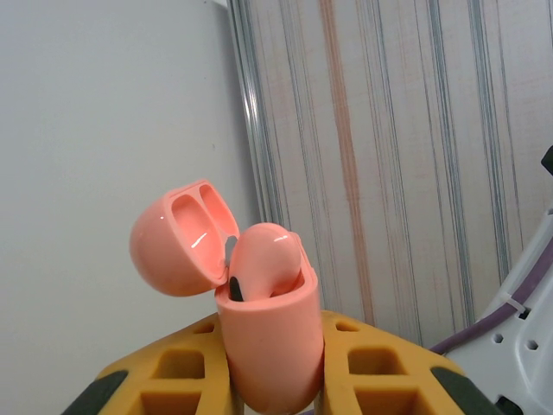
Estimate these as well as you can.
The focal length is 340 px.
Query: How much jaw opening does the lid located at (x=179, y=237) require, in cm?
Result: 2.3 cm
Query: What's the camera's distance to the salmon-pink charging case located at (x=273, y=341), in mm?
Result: 61 mm
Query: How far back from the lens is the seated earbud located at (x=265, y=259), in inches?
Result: 2.7 in
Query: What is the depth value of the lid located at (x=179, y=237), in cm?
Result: 6.7 cm
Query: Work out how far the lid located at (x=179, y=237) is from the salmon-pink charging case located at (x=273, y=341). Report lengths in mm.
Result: 27 mm
